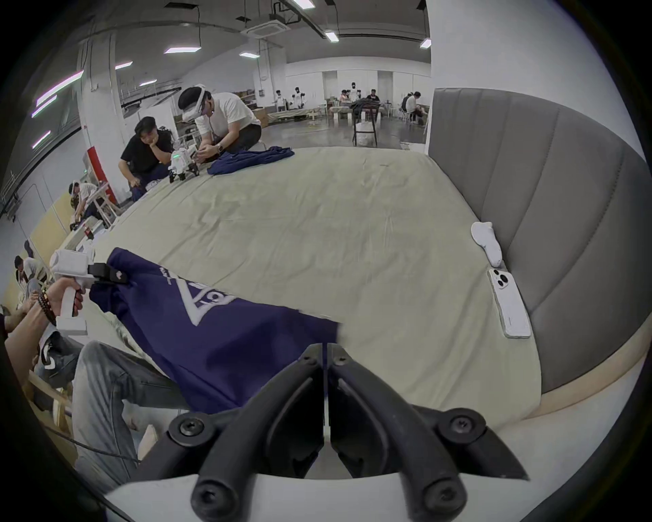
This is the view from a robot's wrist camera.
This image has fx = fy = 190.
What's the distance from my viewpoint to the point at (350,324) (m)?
0.277 m.

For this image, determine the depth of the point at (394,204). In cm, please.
49.0 cm.

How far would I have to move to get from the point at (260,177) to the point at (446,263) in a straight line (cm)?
70.9 cm.

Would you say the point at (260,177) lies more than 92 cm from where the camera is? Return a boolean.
False

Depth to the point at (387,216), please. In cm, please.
45.2 cm.

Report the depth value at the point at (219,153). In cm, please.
105.7 cm.

